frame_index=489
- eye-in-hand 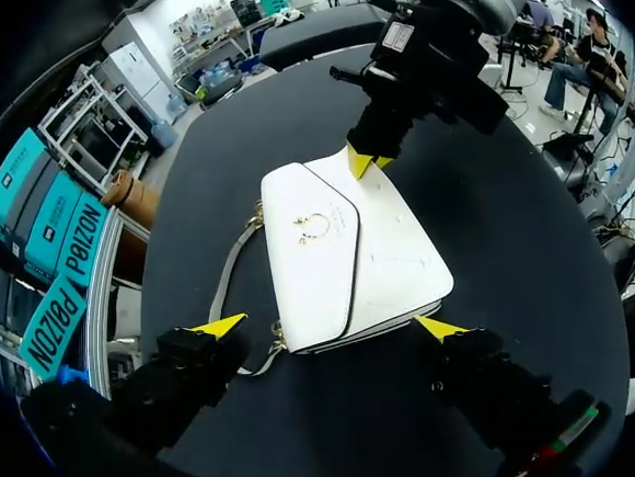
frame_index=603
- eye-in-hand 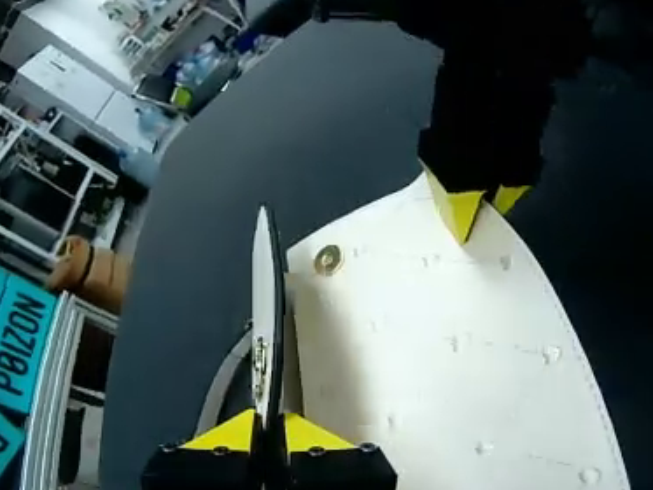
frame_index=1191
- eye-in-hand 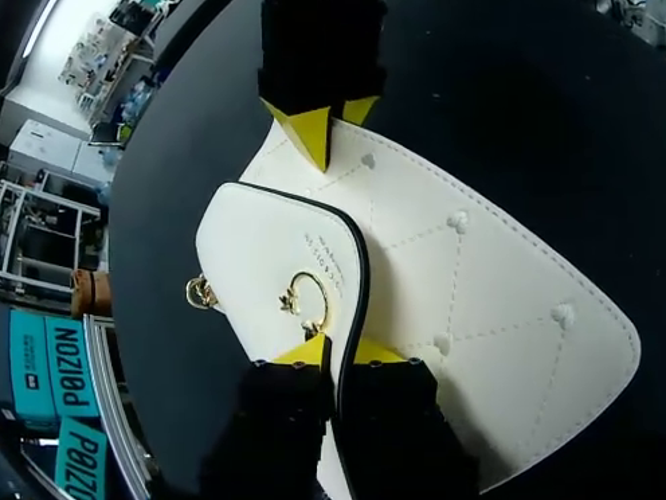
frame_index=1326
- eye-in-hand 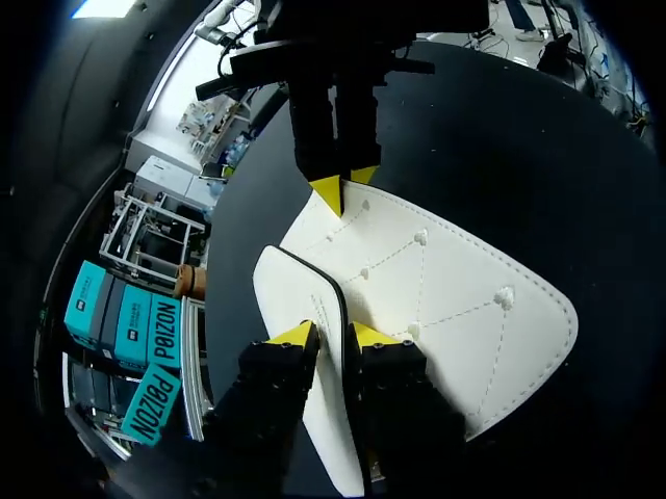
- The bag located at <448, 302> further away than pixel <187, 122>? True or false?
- false
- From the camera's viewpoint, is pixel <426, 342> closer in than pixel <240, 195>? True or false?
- true
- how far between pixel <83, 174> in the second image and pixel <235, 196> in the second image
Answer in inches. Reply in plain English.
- Somewhere around 145.5 inches.
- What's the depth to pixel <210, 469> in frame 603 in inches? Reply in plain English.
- Looks like 2.8 inches.
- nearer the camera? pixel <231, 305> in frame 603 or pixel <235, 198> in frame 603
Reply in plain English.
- Pretty sure it's pixel <231, 305> in frame 603.
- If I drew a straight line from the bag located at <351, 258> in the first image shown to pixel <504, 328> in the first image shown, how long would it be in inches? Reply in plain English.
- They're about 6.2 inches apart.
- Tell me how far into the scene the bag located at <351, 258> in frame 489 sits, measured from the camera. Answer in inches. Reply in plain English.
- The bag located at <351, 258> in frame 489 sits about 6.7 inches away.
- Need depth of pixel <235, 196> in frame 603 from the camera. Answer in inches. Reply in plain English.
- It's roughly 15.0 inches from the lens.
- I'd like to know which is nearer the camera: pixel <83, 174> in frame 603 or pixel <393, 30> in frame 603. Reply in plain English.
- pixel <393, 30> in frame 603
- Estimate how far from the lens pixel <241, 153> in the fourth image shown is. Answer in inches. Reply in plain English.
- Approximately 128.8 inches.
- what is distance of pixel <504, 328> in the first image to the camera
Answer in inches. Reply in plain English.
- I'd estimate 5.7 inches.
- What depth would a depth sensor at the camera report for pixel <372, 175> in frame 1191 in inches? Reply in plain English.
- 4.5 inches from the camera.
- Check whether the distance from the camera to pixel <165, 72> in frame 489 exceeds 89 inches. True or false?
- true
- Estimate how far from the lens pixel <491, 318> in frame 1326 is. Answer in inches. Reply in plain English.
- Its depth is about 2.4 inches.
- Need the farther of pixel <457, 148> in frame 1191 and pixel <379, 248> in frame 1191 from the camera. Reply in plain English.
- Pixel <457, 148> in frame 1191 sits farther back.
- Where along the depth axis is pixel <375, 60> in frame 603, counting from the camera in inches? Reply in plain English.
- The depth is 13.8 inches.
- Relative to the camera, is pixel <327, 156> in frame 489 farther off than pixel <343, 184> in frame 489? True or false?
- true
